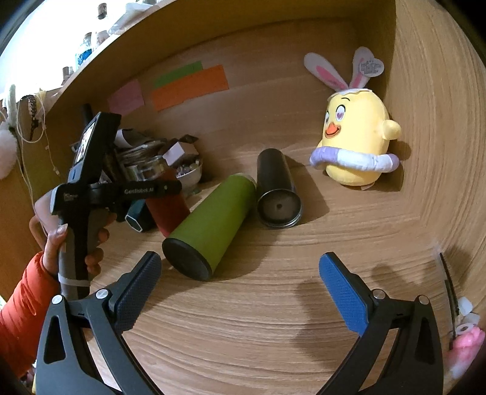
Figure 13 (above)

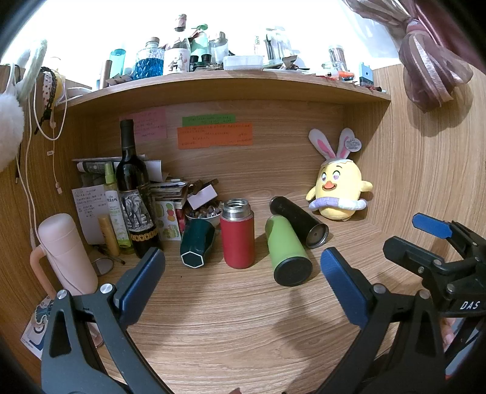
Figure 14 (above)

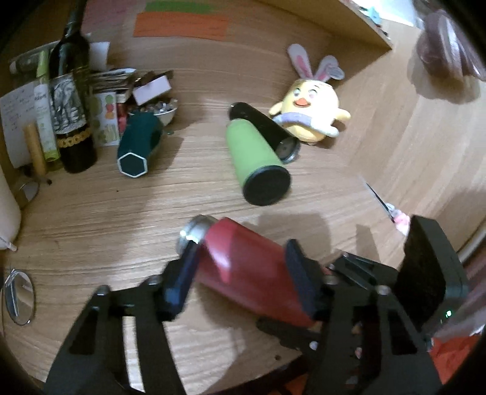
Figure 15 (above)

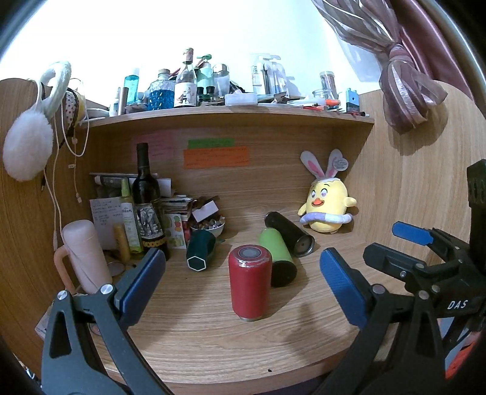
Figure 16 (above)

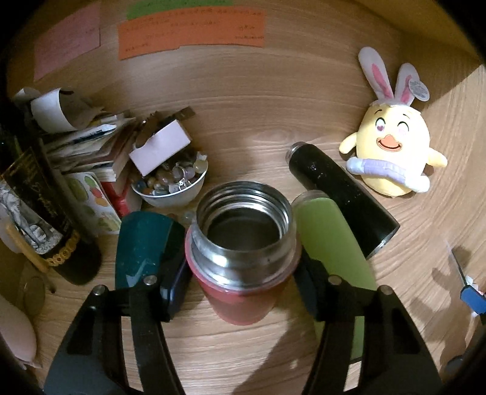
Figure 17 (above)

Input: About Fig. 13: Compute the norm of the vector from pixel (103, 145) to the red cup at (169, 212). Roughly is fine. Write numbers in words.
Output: fourteen centimetres
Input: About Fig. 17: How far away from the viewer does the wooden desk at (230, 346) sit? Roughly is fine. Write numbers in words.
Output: thirteen centimetres
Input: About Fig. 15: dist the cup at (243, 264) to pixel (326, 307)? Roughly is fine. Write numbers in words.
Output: seven centimetres
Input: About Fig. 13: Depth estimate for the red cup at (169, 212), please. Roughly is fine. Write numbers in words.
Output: twenty-six centimetres
